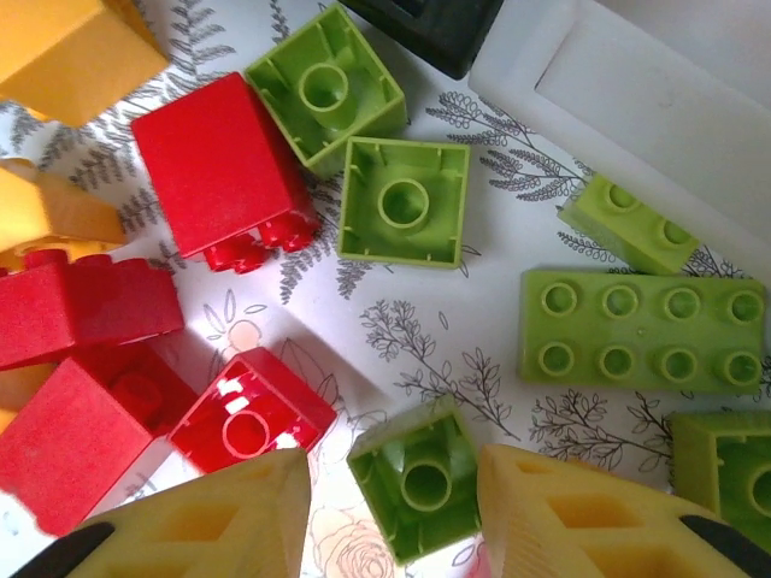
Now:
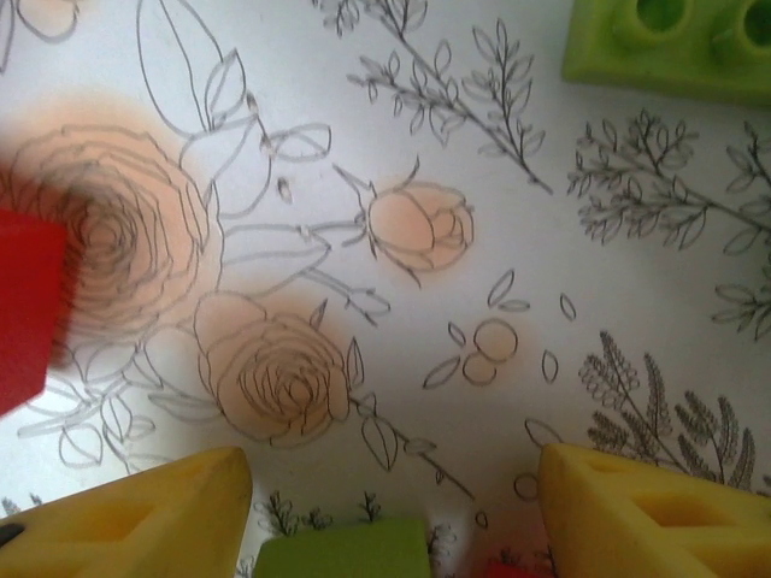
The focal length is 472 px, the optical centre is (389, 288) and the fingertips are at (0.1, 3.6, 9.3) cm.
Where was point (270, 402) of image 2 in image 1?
[356, 575]
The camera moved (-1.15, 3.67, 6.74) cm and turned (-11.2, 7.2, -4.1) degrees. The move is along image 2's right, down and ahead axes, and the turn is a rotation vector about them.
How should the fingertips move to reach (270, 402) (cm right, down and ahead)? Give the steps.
Same point in image 1: (356, 575)
Lens distortion: small
Corrected for the turn = (356, 575) rotated by (11.2, -7.2, 4.1) degrees = (285, 460)
Parallax in y = 460 - 402 = 58 px
Pixels from centre = 460 - 288 = 172 px
Depth = (focal length * move down - pixels from centre * move ahead) / parallax = (472 * 3.67 - 172 * 6.74) / 58 = (1732.24 - 1159.28) / 58 = 572.96 / 58 = 9.9 cm
Right of the camera = (x - centre x) * depth / focal length = (270 - 389) * 9.9 / 472 = -2.5 cm
Down from the camera = (y - centre y) * depth / focal length = (402 - 288) * 9.9 / 472 = 2.4 cm
Offset = (right, down, depth) - fingertips = (-2.5, 2.4, 9.9) - (0.1, 3.6, 9.3) = (-2.6, -1.2, 0.6) cm
Between the fingers? maybe
